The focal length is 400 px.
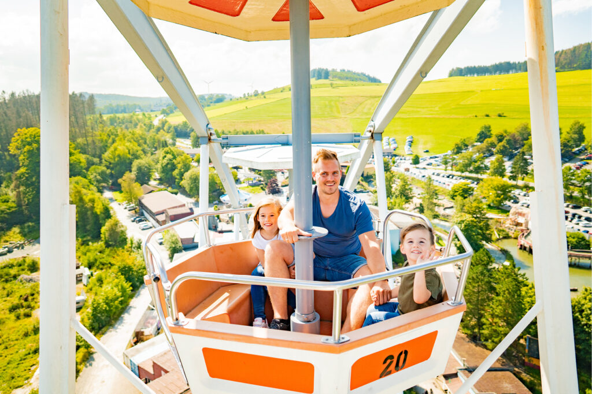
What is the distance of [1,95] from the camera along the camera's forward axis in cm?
4375

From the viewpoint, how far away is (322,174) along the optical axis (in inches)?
87.0

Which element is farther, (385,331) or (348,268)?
(348,268)

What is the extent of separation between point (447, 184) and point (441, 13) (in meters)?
47.7

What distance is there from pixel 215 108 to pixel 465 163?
33.2 m

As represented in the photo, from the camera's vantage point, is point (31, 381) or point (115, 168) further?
point (115, 168)

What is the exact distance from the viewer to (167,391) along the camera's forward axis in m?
15.8

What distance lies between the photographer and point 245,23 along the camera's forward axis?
102 inches

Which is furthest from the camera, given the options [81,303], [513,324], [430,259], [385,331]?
[81,303]

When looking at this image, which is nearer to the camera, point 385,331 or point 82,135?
point 385,331

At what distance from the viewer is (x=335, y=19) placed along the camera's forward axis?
8.60 ft

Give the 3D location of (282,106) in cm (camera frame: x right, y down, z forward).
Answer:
(-162, -1083, 4794)

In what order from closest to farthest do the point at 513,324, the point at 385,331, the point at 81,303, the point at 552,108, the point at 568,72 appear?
the point at 385,331
the point at 552,108
the point at 513,324
the point at 81,303
the point at 568,72

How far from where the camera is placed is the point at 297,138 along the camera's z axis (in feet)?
6.04

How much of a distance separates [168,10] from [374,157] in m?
3.06

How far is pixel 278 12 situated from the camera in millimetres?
2385

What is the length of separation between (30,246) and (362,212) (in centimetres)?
4945

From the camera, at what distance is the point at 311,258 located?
75.6 inches

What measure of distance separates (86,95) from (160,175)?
1456cm

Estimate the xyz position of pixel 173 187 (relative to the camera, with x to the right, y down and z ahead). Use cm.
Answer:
(-1720, -134, 5641)

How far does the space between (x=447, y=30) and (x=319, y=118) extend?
2093 inches

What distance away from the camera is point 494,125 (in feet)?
164

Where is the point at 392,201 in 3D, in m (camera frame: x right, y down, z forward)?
(11.07, 0.57, 46.34)
